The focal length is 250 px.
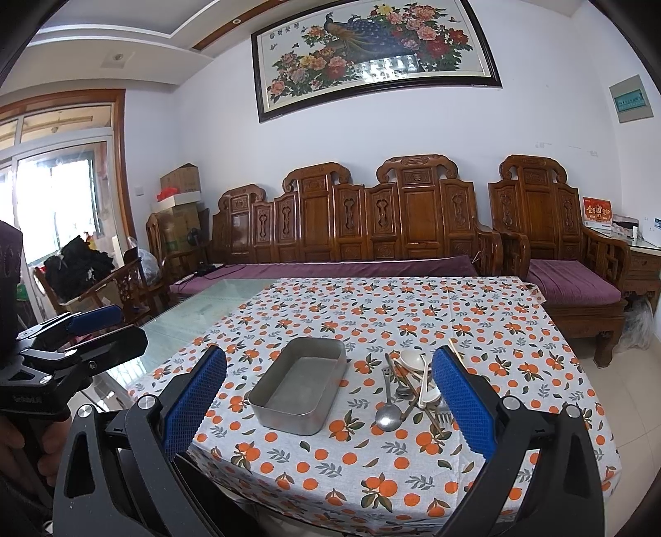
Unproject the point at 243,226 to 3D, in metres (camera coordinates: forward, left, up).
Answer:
(2.000, 0.706, 0.429)

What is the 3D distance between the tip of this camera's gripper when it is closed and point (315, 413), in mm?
264

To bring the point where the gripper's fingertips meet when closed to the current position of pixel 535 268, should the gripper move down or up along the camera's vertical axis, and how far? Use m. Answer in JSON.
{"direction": "up", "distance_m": 0.091}

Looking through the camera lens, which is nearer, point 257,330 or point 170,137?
point 257,330

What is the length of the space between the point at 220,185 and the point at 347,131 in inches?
49.21

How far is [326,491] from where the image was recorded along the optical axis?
0.244 meters

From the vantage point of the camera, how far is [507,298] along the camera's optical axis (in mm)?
632

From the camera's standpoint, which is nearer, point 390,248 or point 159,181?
point 390,248

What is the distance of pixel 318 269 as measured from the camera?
1560 mm

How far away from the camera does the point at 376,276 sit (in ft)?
4.305

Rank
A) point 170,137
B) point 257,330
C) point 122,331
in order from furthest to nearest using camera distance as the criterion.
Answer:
point 170,137, point 257,330, point 122,331

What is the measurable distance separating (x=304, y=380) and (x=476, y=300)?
536mm

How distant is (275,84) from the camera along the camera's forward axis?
1.539m

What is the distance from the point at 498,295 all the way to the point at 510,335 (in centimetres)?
22.7

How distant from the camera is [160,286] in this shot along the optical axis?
1.732 m

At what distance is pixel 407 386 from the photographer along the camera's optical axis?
417 mm

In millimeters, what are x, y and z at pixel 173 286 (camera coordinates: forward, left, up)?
(1681, 1187, -56)

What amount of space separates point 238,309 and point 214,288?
0.345m

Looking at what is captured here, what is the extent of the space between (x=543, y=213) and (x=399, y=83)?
123.3 cm

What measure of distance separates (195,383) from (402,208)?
5.166 ft

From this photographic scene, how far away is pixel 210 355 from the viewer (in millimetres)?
101

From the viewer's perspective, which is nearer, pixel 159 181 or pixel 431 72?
pixel 431 72

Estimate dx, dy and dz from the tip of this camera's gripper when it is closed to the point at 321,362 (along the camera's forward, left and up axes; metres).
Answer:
(0.393, 0.018, -0.141)

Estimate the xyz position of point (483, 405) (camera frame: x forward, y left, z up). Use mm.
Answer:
(69, -54, -45)

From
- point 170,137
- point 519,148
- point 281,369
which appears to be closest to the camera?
point 281,369

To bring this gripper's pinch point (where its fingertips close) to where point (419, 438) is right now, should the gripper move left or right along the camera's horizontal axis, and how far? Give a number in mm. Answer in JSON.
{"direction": "right", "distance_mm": 133}

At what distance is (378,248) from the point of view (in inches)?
62.20
